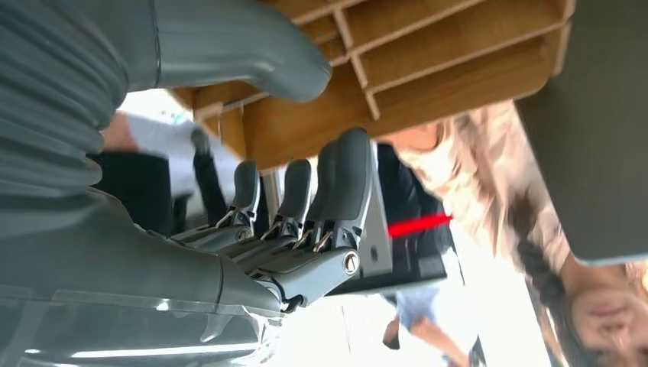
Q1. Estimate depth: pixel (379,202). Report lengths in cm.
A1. 111.9 cm.

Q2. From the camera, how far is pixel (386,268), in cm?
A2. 102.9 cm.

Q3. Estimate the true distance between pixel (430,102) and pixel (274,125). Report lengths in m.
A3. 0.104 m.

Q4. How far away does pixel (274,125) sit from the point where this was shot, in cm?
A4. 23.0 cm.

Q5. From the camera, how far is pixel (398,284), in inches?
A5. 39.3 in.

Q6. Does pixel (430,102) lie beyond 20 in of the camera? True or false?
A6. False.

